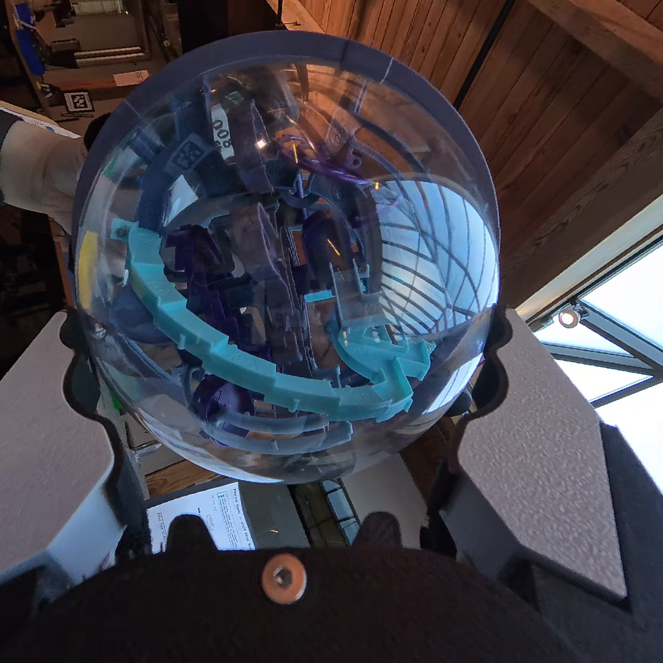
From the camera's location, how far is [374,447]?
12.5 cm

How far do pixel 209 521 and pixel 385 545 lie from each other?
75.1 centimetres

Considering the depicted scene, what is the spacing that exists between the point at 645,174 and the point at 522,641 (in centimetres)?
185.0

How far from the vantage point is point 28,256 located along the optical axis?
2567mm

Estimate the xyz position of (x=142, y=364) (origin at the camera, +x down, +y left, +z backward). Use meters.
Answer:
(0.010, 0.058, -0.107)

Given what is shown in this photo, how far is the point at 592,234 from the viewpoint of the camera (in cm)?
165.6

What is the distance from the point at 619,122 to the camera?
1931 mm

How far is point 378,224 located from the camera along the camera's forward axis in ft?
0.357

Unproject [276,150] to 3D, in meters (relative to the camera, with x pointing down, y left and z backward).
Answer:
(-0.052, 0.017, -0.104)

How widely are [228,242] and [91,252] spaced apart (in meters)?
0.041

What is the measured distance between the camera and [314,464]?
12.4 cm

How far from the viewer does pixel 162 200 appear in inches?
4.06

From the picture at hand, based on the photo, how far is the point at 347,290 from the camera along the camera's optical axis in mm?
108

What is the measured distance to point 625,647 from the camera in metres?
0.054

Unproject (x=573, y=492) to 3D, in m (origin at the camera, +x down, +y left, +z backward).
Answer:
(0.027, -0.040, -0.071)
